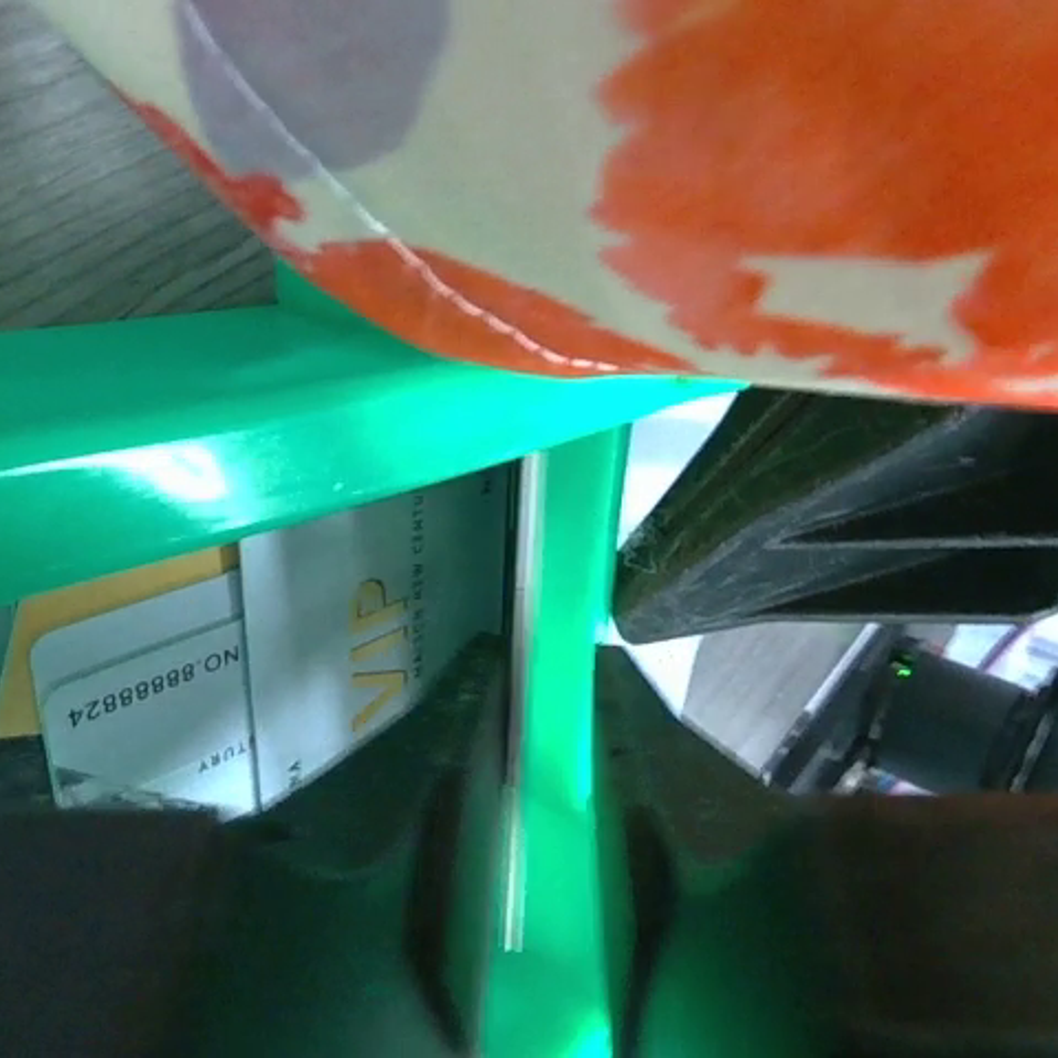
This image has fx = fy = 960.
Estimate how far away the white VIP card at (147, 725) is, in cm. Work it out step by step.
True size ≈ 2.9 cm
Edges: (44, 735), (248, 716)
Size in the image = √((248 - 44)² + (735 - 716)²) = 205 px
Distance from the camera = focal length × true size / size in the image = 960 × 2.9 / 205 = 13.6 cm
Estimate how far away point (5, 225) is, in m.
0.120
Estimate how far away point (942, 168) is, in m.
0.045
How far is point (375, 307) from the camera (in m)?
0.076
